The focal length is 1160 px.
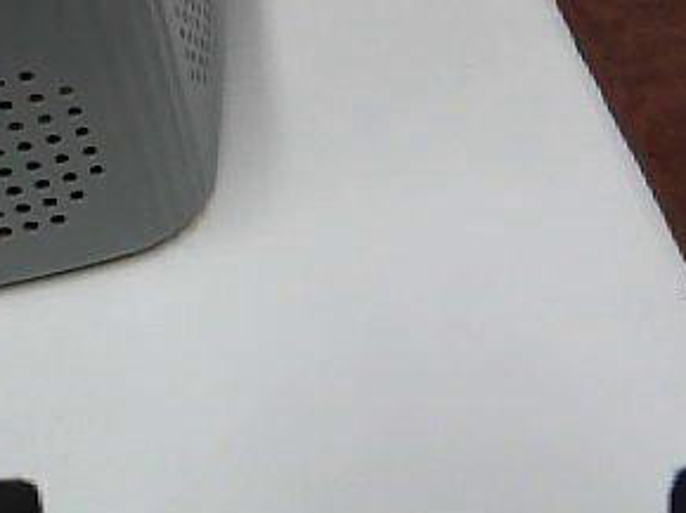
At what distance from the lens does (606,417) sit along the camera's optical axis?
0.41 meters

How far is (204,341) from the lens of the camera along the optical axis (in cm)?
45.3

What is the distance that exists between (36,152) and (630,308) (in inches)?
8.91

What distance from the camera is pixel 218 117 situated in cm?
52.2

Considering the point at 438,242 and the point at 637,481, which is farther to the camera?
the point at 438,242

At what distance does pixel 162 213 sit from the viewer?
0.47 m

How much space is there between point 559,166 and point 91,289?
201mm

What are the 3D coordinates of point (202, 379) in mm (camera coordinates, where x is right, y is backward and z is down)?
(-53, -441, 47)

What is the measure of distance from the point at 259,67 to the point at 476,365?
0.20 metres

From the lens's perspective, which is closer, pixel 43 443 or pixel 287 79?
pixel 43 443

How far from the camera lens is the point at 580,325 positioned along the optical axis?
17.22 inches

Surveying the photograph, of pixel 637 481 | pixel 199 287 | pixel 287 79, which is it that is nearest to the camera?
pixel 637 481

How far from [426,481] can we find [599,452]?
0.197 feet

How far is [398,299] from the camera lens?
45.5 centimetres

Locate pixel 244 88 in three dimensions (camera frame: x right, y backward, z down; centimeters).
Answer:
(-4.6, -54.4, -7.8)

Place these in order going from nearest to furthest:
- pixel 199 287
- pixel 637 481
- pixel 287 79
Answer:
pixel 637 481, pixel 199 287, pixel 287 79

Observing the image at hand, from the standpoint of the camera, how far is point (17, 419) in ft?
1.44

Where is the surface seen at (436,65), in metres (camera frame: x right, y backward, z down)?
(0.043, -0.540, -0.089)

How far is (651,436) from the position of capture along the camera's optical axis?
40.4 cm

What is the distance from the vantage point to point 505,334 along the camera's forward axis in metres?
0.44

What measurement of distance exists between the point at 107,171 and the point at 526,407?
0.18 m

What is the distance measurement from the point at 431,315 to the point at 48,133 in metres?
0.16
